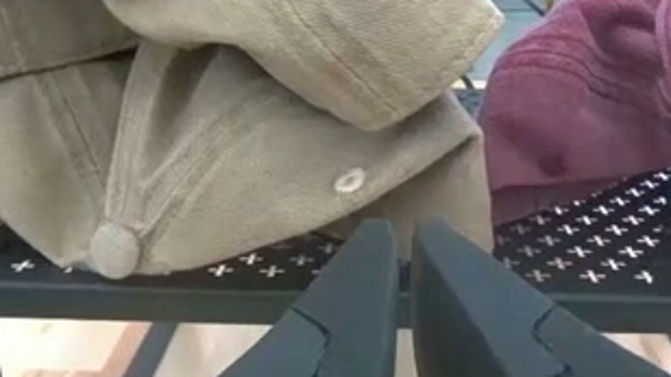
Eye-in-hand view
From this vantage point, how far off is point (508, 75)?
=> 10.6 inches
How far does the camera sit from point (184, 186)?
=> 8.8 inches
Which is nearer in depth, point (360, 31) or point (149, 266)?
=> point (360, 31)
